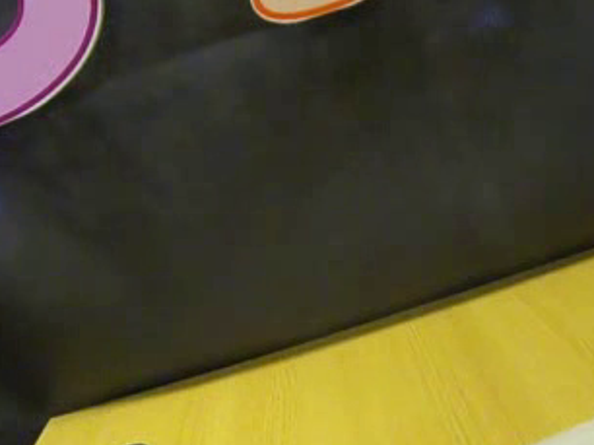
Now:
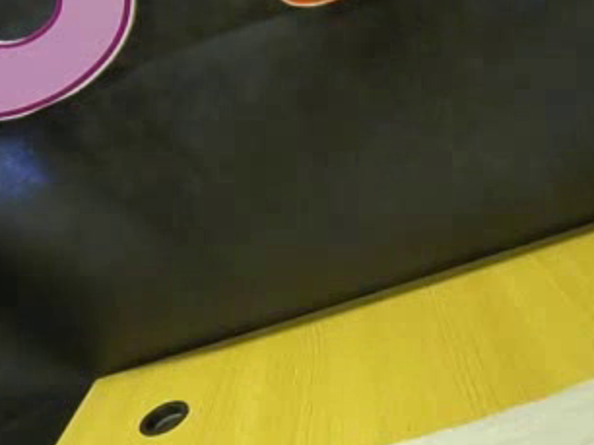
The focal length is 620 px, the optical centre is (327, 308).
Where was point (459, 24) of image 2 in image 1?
[440, 45]
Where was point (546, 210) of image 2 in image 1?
[524, 242]
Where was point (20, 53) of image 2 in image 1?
out of view
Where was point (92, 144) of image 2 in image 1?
[49, 167]
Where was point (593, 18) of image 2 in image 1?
[578, 43]
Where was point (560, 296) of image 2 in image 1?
[543, 331]
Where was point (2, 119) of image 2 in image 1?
out of view
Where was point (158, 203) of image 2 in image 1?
[117, 231]
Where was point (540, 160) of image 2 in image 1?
[520, 189]
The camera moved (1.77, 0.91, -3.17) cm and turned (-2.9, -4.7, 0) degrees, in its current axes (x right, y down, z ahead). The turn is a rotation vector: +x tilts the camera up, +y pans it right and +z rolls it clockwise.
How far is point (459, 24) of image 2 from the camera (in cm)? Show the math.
Match in image 1: (440, 45)
Lens distortion: too large to triangulate
Estimated depth ≈ 46.4 cm
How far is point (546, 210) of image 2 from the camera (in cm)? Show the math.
Match in image 1: (524, 242)
Lens distortion: too large to triangulate
Estimated depth ≈ 56.1 cm
